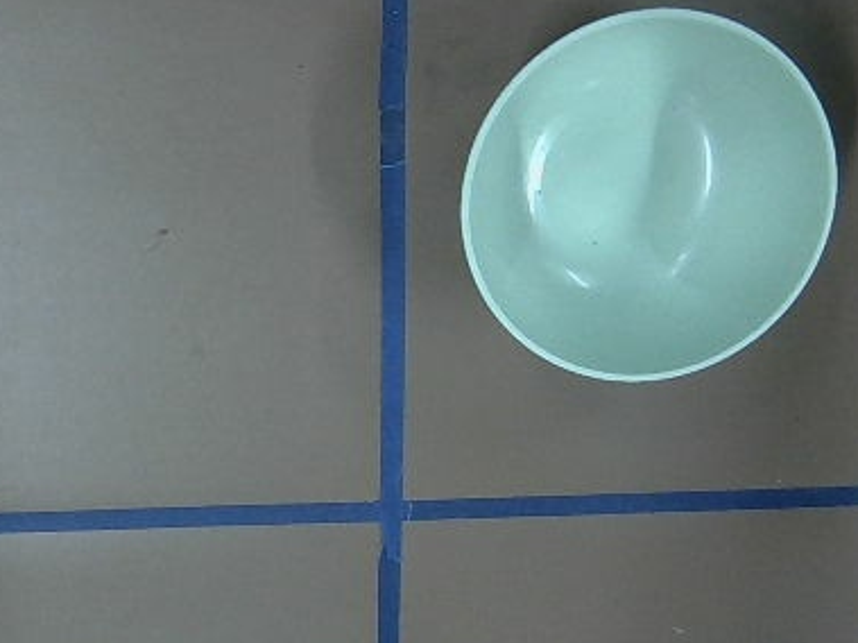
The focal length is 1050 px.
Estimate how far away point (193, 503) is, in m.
0.466
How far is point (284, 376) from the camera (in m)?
0.450
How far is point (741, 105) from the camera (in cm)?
39.3
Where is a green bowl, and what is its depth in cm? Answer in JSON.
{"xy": [653, 193], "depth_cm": 42.6}
